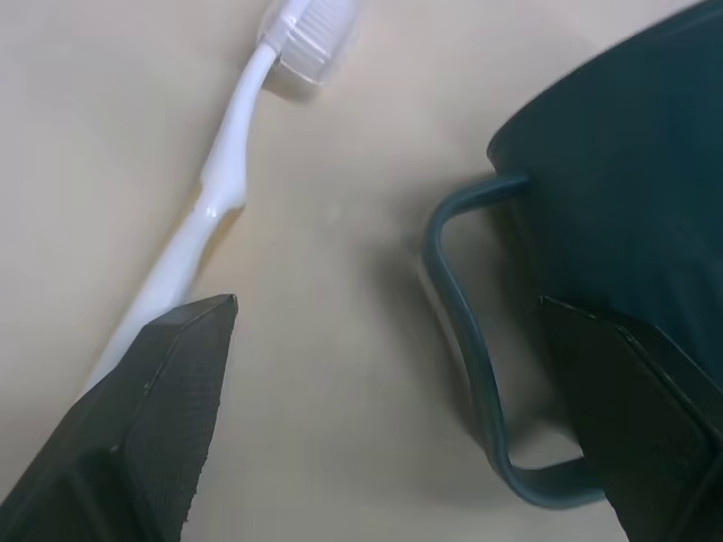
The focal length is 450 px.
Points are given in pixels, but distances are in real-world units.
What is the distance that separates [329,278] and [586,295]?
0.06m

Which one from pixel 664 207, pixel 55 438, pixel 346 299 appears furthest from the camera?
pixel 346 299

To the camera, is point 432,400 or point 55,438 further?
point 432,400

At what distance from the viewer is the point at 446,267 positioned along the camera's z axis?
0.09 m

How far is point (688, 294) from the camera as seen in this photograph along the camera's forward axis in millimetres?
73

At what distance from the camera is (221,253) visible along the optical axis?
0.10m

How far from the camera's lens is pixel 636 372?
6.8 cm

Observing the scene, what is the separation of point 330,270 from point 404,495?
2.17 inches

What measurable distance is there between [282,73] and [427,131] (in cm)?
4.3

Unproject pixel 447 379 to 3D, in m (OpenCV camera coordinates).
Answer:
(0.021, 0.026, 0.110)

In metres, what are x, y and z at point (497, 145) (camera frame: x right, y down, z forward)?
(0.032, -0.030, 0.104)

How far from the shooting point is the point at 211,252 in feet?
0.34

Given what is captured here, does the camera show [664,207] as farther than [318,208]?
No

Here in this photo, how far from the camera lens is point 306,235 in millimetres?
113

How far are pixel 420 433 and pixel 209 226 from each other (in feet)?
0.23

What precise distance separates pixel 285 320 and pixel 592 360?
2.57 inches

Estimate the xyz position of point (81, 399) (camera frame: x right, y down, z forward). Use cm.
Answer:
(-3.9, 1.8, 6.1)

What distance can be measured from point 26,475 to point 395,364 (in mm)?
74

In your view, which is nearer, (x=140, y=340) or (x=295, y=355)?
(x=140, y=340)

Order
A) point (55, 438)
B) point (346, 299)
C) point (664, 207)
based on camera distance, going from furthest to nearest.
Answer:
point (346, 299) → point (664, 207) → point (55, 438)

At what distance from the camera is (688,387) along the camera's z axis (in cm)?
6.1

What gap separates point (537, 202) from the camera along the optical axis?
9.7 cm

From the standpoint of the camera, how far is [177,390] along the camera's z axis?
6.8cm
